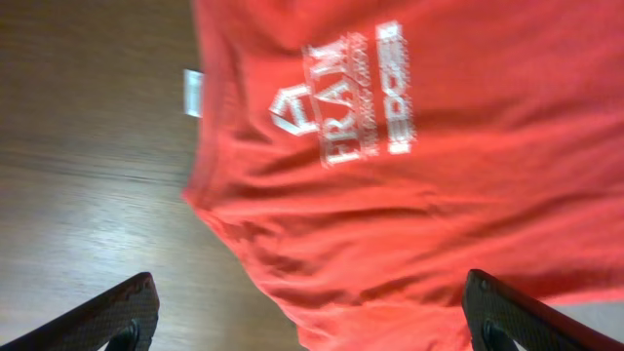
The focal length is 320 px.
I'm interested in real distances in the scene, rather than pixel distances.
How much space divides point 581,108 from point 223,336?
0.386m

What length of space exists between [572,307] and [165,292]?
1.321 feet

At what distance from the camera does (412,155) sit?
0.827 feet

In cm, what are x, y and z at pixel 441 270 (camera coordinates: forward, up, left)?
(29.3, -8.7, -11.9)

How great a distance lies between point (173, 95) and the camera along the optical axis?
0.243m

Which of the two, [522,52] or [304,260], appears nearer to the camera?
[522,52]

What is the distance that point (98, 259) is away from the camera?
0.309 m

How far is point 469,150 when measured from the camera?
0.813 ft

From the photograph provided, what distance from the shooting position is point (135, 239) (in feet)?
0.977

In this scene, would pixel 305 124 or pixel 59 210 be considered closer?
pixel 305 124

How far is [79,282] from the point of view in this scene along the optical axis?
32.2 cm

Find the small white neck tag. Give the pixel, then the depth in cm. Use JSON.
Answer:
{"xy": [195, 93], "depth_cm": 24.2}

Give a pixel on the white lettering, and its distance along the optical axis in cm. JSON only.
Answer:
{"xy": [347, 97], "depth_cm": 23.7}

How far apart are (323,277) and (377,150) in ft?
0.439

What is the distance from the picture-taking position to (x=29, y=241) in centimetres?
30.5

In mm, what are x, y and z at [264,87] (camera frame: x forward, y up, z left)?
(238, 67, 36)

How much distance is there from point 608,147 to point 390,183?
167mm

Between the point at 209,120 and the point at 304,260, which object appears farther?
the point at 304,260

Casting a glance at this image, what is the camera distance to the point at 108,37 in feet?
0.750
